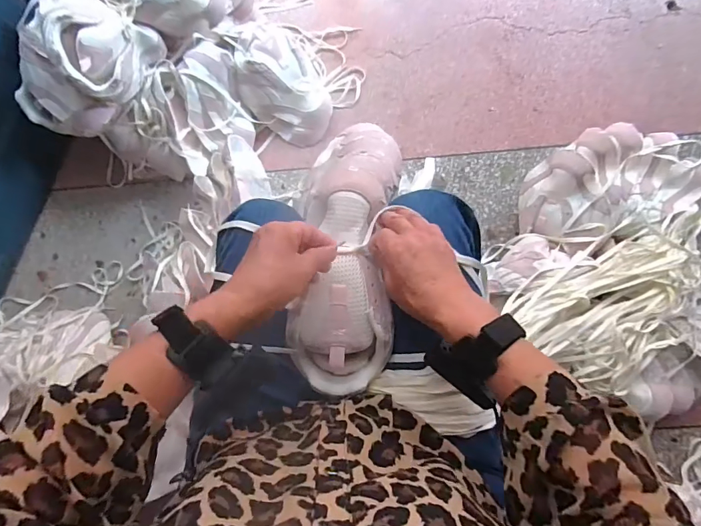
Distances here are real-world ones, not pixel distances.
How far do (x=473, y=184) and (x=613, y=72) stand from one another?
441 millimetres

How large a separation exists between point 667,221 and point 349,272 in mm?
697

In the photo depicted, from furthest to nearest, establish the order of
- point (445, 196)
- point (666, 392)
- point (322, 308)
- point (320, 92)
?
point (320, 92) → point (666, 392) → point (445, 196) → point (322, 308)

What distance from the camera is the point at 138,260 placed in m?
0.988

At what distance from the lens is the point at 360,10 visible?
102.3 cm

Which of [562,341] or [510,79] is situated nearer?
[562,341]

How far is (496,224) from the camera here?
95.5 centimetres

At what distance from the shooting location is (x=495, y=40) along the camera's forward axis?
1017 millimetres

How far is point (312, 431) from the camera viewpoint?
0.401m

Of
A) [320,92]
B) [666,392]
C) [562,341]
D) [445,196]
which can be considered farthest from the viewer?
[320,92]

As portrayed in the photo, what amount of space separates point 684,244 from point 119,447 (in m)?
0.957

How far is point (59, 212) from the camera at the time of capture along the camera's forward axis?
1.020 m

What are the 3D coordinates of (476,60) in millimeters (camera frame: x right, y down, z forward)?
(296, -475, 1008)

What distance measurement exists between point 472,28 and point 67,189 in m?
1.044

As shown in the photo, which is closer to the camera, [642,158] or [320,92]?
[642,158]

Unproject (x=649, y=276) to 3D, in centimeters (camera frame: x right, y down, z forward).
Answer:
(53.5, 2.4, 77.7)

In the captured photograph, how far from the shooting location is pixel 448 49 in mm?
1012

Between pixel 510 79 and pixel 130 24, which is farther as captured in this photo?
pixel 510 79

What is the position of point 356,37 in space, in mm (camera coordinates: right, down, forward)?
(15, -531, 1012)

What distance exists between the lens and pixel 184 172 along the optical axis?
945 millimetres

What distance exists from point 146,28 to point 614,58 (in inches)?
41.31

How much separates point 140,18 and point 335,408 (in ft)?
2.773

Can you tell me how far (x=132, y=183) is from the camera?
0.999 meters
